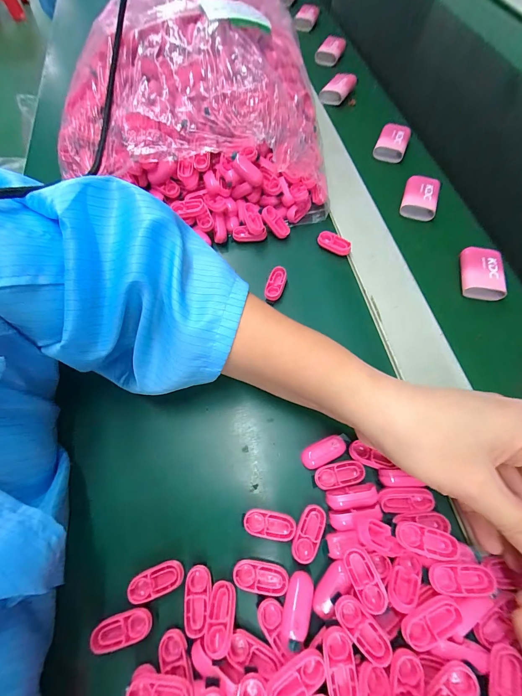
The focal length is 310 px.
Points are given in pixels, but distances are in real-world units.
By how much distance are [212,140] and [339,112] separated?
25.3 centimetres

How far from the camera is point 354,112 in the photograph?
428 mm

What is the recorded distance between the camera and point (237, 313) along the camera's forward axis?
0.202 m

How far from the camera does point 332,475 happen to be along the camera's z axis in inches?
8.51

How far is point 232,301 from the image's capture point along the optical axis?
0.205 meters

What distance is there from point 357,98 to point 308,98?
0.408 feet

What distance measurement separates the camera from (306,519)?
205 millimetres

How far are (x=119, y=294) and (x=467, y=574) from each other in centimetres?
26.7

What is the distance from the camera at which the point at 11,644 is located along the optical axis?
165mm

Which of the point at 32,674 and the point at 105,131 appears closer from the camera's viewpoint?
the point at 32,674

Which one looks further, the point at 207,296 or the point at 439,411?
the point at 207,296

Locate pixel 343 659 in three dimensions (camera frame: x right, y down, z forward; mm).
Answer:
(44, 167, 166)

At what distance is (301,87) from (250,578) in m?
0.459

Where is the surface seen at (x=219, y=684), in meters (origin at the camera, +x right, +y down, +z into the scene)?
(-0.022, 0.181, 0.167)

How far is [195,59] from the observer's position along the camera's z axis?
0.303 meters

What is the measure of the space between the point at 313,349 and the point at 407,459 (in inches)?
3.02

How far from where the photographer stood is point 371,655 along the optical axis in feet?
0.547

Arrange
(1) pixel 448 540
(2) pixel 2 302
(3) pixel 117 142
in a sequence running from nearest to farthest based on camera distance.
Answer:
1. (2) pixel 2 302
2. (1) pixel 448 540
3. (3) pixel 117 142

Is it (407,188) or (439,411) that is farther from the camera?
(407,188)

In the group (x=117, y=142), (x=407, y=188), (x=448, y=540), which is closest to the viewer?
(x=448, y=540)

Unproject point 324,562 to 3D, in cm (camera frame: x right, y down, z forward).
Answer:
(4.1, 13.9, 20.0)

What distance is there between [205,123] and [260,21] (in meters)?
0.149

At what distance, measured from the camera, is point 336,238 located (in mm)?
300
